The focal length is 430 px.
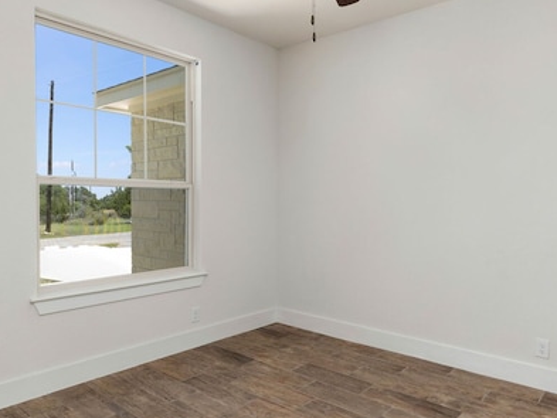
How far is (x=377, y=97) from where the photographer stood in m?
3.42

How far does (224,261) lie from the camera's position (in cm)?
382

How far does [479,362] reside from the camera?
2873mm

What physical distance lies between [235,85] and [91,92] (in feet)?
4.04

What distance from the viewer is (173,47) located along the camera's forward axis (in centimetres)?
341

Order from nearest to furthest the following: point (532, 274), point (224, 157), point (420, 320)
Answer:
point (532, 274) < point (420, 320) < point (224, 157)

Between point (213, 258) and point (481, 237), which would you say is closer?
point (481, 237)

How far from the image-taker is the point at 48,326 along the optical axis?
112 inches

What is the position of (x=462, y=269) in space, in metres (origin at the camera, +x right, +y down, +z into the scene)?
(1.34, 0.44, 2.96)

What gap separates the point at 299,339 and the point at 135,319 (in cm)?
136

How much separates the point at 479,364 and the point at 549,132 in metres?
1.65

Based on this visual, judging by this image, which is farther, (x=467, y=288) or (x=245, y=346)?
(x=245, y=346)

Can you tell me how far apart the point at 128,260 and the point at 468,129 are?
270 centimetres

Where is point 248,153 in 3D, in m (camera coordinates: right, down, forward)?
(-0.26, -0.52, 4.01)

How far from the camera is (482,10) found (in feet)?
9.23

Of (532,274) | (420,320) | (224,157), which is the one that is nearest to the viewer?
(532,274)

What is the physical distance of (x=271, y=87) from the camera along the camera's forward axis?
166 inches

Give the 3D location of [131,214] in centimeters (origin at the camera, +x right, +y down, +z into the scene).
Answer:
(-111, 4, 340)

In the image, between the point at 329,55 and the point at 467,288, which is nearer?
the point at 467,288

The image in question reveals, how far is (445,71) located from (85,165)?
2.66 m

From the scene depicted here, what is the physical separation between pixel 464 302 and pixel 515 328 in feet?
1.21

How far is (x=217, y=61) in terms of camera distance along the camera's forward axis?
3.71 m

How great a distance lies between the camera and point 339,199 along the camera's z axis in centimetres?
375
